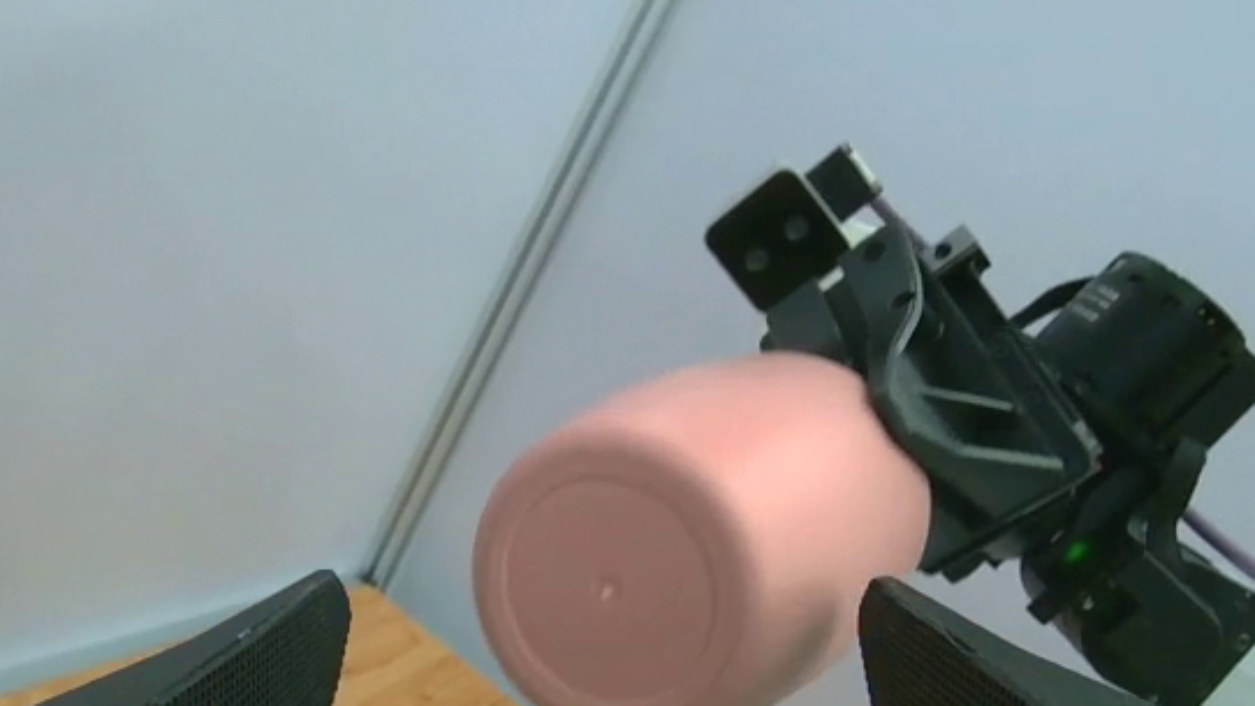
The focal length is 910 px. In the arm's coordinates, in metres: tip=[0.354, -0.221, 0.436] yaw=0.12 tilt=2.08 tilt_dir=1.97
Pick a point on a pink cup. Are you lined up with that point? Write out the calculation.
Pink cup: at (679, 552)
Where the gripper would land if lowered straight down: (599, 607)
Gap right in the image ≈ 0.007 m
Gap up in the image ≈ 0.001 m
Image right, in the arm's axes = (cos(yaw), sin(yaw)) = (cos(0.12), sin(0.12)) = (0.993, 0.120)
Image up, in the arm's axes = (-sin(yaw), cos(yaw)) = (-0.120, 0.993)
Move = gap right × image right + gap up × image up = 0.007 × (0.993, 0.120) + 0.001 × (-0.120, 0.993) = (0.007, 0.002) m
Goal = tip + move = (0.354, -0.221) + (0.007, 0.002) = (0.361, -0.219) m
Distance to move = √(0.007² + 0.002²) = 0.007 m
Lined up (within 0.02 m)? 0.007 < 0.02, so yes
